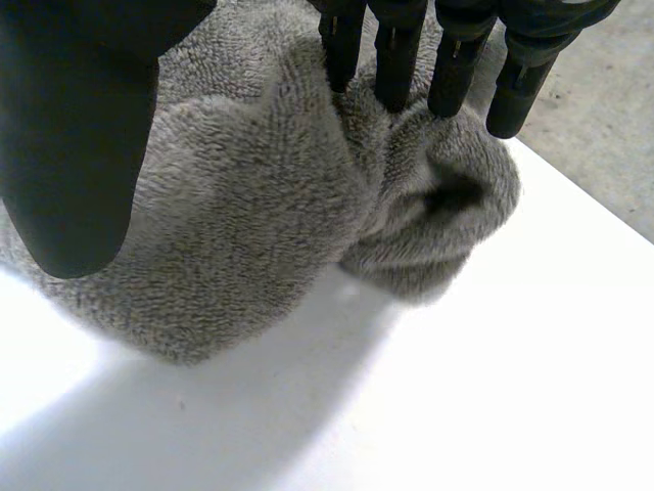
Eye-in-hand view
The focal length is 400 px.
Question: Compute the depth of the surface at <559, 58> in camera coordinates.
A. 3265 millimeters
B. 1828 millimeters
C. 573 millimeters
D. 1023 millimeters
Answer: C

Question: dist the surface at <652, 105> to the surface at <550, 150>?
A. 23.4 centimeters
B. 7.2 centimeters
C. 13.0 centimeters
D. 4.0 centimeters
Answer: C

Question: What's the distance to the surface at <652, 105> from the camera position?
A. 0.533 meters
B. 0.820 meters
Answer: A

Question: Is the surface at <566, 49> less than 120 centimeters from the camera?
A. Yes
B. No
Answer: A

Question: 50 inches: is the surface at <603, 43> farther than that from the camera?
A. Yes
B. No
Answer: B

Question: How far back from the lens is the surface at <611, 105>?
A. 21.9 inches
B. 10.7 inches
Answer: A

